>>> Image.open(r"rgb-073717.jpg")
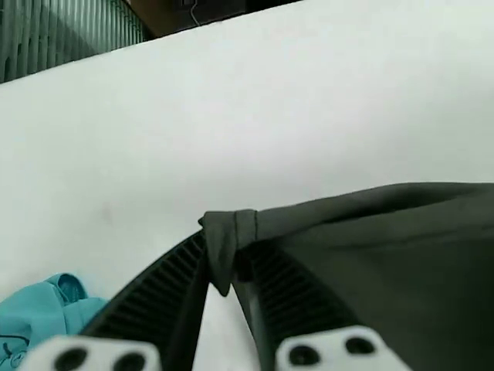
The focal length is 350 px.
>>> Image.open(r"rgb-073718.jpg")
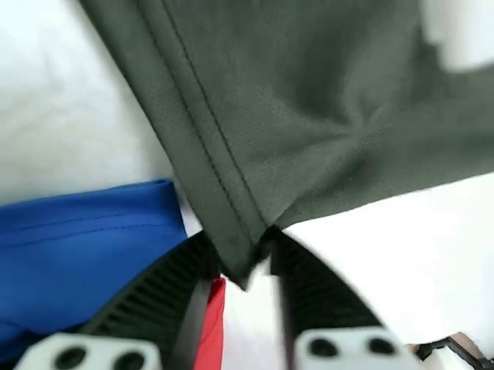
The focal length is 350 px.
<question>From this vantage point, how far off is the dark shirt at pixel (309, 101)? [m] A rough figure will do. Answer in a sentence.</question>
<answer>The estimated depth of the dark shirt at pixel (309, 101) from the camera is 0.13 metres.</answer>
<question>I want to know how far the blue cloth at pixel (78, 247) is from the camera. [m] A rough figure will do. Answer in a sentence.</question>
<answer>The estimated depth of the blue cloth at pixel (78, 247) from the camera is 0.14 metres.</answer>
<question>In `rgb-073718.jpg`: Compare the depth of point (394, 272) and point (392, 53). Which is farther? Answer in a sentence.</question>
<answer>Seen from the camera, of point (394, 272) and point (392, 53) the further one is point (394, 272).</answer>
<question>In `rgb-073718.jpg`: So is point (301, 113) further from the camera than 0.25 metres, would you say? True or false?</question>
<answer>false</answer>
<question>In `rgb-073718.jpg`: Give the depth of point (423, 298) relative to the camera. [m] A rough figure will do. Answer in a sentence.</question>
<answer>The distance between the lens and point (423, 298) is 0.20 metres.</answer>
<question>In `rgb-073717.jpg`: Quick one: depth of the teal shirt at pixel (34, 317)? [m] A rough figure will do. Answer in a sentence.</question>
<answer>Measured from the camera, the teal shirt at pixel (34, 317) is 0.24 metres away.</answer>
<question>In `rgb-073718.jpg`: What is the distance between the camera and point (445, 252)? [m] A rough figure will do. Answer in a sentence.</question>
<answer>Point (445, 252) sits 0.18 metres from the camera.</answer>
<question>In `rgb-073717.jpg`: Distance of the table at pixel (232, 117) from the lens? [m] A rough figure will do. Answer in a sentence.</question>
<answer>The distance from the camera to the table at pixel (232, 117) is 0.31 metres.</answer>
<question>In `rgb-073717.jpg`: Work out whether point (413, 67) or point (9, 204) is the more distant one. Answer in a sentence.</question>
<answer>For point (413, 67) versus point (9, 204), the deeper object is point (9, 204).</answer>
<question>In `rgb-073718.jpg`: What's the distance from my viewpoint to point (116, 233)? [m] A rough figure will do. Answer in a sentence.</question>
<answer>Point (116, 233) is at a depth of 0.14 metres.</answer>
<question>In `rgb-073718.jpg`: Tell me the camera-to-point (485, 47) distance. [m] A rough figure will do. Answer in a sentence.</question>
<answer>The estimated depth of point (485, 47) from the camera is 0.13 metres.</answer>
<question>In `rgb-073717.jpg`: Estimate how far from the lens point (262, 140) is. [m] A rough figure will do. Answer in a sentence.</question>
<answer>Along the camera's viewing axis, point (262, 140) is 0.29 metres out.</answer>
